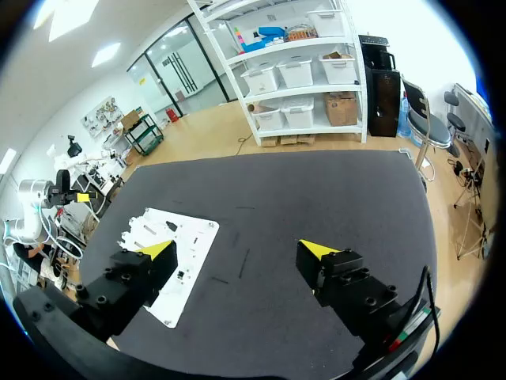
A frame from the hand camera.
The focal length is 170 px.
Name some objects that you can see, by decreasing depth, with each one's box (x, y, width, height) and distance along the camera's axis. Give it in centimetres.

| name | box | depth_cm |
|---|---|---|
| red fire extinguisher | [166, 108, 13, 15] | 334.2 |
| brown cardboard box | [121, 110, 19, 21] | 249.6 |
| brown cardboard box | [261, 136, 17, 11] | 163.9 |
| brown cardboard box | [280, 135, 17, 10] | 156.9 |
| brown cardboard box | [297, 135, 18, 10] | 142.3 |
| white plastic bin | [252, 99, 33, 32] | 141.8 |
| white plastic bin | [281, 97, 33, 32] | 127.0 |
| white plastic bin | [241, 62, 38, 33] | 116.9 |
| brown cardboard box | [324, 92, 33, 35] | 109.6 |
| white plastic bin | [277, 55, 36, 33] | 102.6 |
| white plastic bin | [319, 55, 38, 29] | 86.9 |
| white plastic board | [119, 208, 100, 120] | 35.0 |

